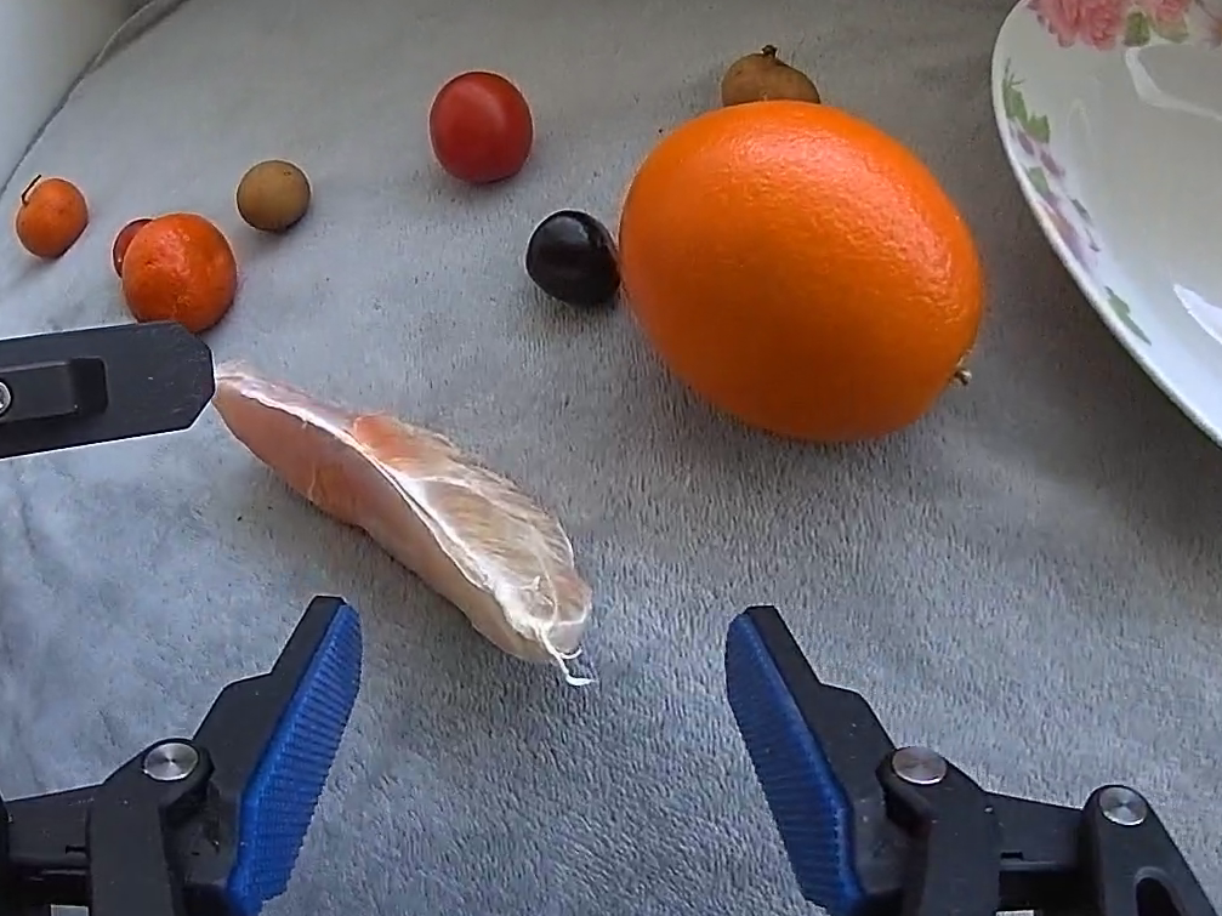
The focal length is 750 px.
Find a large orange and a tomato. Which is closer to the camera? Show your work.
Large orange: at (805, 276), depth ≈ 11.5 cm
Tomato: at (481, 117), depth ≈ 19.9 cm
Comparison: 11.5 < 19.9
Answer: large orange
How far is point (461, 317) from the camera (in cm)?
20.0
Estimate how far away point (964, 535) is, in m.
0.136
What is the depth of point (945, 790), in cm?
6.7
